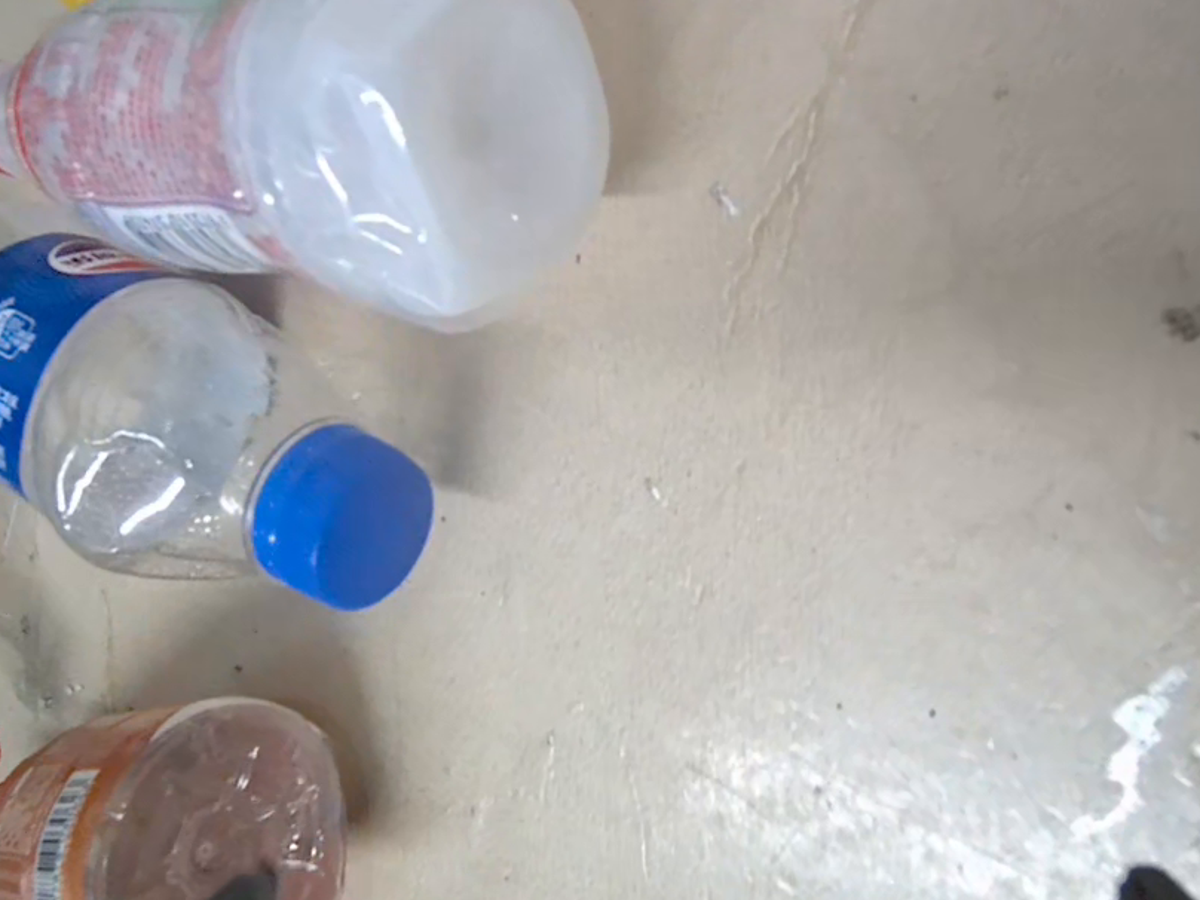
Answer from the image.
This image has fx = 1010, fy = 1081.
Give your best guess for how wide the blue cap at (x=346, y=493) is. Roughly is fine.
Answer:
32 millimeters wide.
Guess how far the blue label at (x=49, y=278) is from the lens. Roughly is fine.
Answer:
Depth: 208 millimeters.
